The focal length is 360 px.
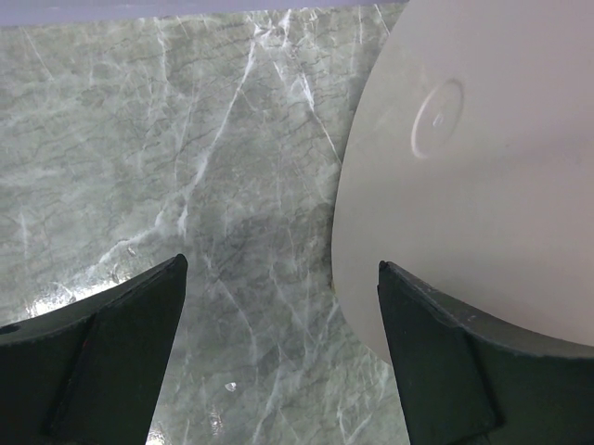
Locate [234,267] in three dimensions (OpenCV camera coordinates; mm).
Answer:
(-44, 31, 263)

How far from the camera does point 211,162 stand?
0.873 feet

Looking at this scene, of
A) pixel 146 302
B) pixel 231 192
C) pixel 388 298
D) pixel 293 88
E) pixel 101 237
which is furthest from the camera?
pixel 293 88

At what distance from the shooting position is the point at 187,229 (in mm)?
255

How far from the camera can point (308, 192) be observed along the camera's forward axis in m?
0.287

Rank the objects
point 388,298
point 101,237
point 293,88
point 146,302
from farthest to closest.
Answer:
point 293,88 → point 101,237 → point 388,298 → point 146,302

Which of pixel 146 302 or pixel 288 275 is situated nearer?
pixel 146 302

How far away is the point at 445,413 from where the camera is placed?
0.273 feet

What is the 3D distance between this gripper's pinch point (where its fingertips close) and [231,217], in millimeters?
126

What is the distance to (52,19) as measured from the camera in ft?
0.799

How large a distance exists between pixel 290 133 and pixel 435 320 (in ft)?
0.734

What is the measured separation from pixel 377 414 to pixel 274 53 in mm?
299

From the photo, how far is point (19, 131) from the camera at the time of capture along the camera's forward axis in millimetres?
231

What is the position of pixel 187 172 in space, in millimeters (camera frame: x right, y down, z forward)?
(-78, -37, 260)

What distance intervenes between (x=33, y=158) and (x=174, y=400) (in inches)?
7.22

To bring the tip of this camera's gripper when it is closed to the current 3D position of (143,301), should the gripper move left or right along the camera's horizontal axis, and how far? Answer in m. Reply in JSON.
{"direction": "left", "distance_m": 0.039}

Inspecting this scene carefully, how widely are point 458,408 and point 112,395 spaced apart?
0.270 feet

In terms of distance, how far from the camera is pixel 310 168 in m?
0.290

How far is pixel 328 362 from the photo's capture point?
276mm

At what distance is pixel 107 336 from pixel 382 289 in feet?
0.322

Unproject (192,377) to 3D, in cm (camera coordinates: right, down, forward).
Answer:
(-7.0, 10.4, 24.5)

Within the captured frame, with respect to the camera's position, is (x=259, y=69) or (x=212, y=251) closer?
(x=212, y=251)

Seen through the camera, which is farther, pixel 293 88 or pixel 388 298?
pixel 293 88

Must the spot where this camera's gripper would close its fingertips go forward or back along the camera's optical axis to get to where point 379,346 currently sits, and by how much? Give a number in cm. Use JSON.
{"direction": "forward", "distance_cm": 4.4}

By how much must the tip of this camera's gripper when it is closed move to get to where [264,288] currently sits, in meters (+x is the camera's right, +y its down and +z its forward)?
(-0.017, 0.029, 0.118)

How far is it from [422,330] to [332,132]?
0.745 feet

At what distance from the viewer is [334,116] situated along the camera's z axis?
0.990 feet
